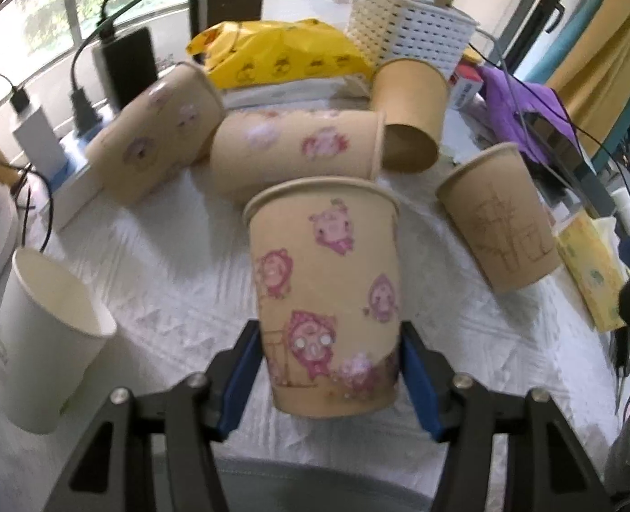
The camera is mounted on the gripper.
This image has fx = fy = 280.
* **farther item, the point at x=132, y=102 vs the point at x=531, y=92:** The point at x=531, y=92.
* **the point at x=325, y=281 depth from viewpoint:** 9.0 centimeters.
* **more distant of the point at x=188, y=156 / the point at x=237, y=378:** The point at x=188, y=156.
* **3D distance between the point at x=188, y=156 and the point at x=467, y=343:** 20.8 centimeters.
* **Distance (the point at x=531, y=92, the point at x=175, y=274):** 45.1 centimeters.
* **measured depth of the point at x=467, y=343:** 15.1 centimeters.
